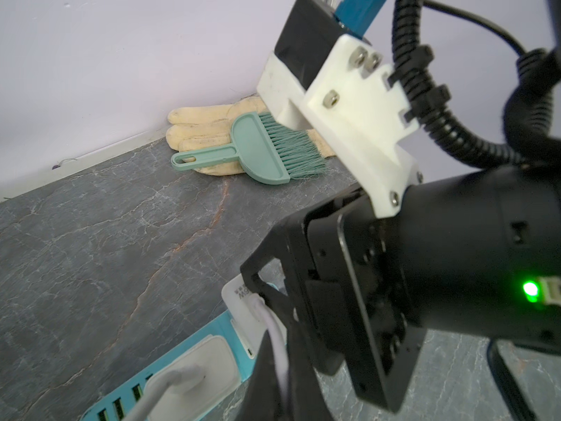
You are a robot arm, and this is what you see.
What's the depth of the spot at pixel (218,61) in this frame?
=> 36.4 cm.
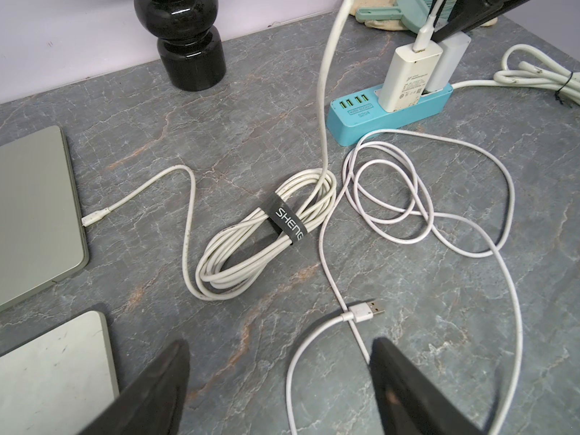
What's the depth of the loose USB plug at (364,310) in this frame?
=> 22.2 cm.
